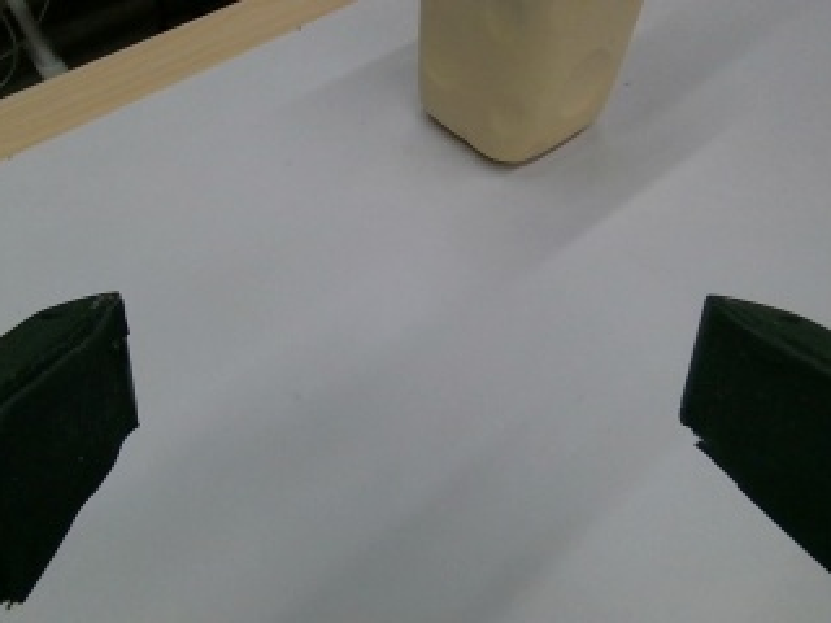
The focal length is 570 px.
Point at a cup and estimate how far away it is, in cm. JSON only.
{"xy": [525, 71], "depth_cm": 24.6}
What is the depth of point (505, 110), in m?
0.265
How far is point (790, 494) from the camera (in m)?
0.074
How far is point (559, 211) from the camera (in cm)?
27.8
